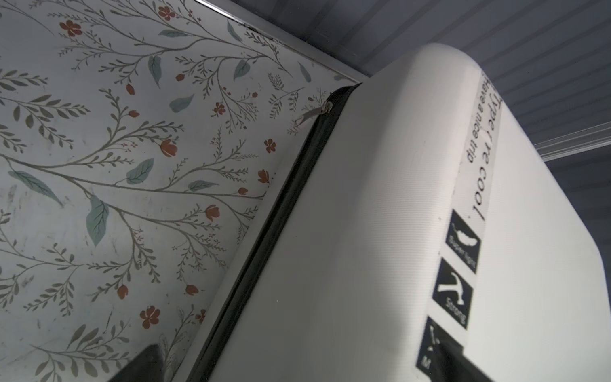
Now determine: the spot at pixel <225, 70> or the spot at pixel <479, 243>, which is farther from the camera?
The spot at pixel <225, 70>
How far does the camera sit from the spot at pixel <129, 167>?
25.1 centimeters
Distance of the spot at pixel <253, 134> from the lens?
33.3 centimeters
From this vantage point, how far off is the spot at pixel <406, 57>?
19.3 centimeters
